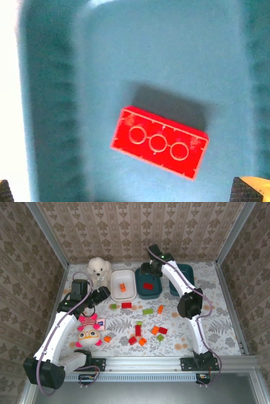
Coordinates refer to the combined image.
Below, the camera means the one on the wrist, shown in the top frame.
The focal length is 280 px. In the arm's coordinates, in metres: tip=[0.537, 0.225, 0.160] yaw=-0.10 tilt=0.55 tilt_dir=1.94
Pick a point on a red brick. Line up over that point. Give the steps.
Red brick: at (159, 142)
Going straight down, the gripper lands at: (161, 140)
Error right in the image ~ -0.002 m
Error up in the image ~ -0.002 m
Image right, in the arm's axes = (cos(yaw), sin(yaw)) = (cos(-0.10), sin(-0.10)) = (0.995, -0.100)
Image up, in the arm's axes = (-sin(yaw), cos(yaw)) = (0.100, 0.995)
Move = error right * image right + error up * image up = -0.002 * (0.995, -0.100) + (-0.002) * (0.100, 0.995) = (-0.002, -0.002) m
Goal = tip + move = (0.537, 0.225) + (-0.002, -0.002) = (0.535, 0.223) m
Length of the move = sqrt((-0.002)**2 + (-0.002)**2) = 0.003 m
Already lined up (within 0.02 m)? 0.003 < 0.02, so yes
